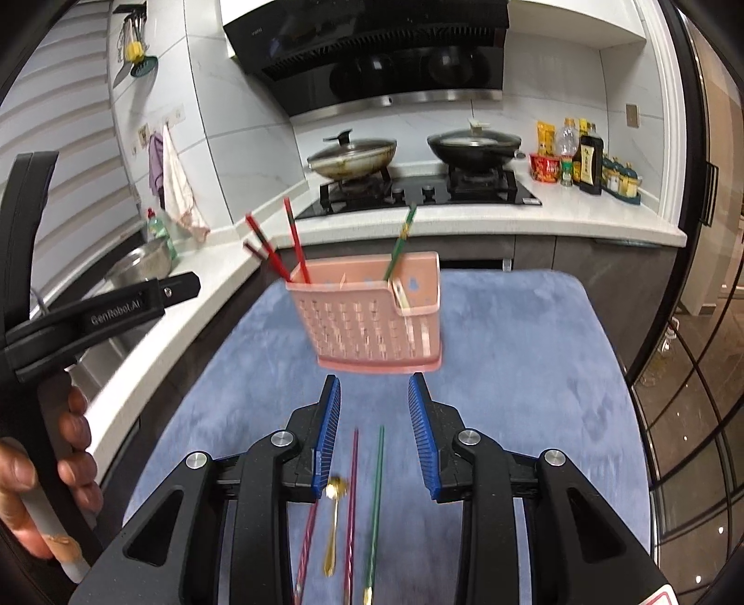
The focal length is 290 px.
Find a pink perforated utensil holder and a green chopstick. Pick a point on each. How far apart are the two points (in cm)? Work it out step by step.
Pink perforated utensil holder: pixel (357, 328), depth ≈ 35.8 cm
Green chopstick: pixel (381, 442), depth ≈ 31.3 cm
Offset across the image ≈ 13.4 cm
Depth offset = 35.8 - 31.3 = 4.5 cm
Straight-line distance = √(offset across the image² + depth offset²) = √(13.4² + 4.5²) = 14.1 cm
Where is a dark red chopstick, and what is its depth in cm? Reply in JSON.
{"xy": [275, 259], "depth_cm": 32.1}
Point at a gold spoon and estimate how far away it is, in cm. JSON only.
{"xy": [337, 486], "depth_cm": 26.6}
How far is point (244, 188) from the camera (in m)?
0.835
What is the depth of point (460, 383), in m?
0.358
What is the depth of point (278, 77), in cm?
77.8
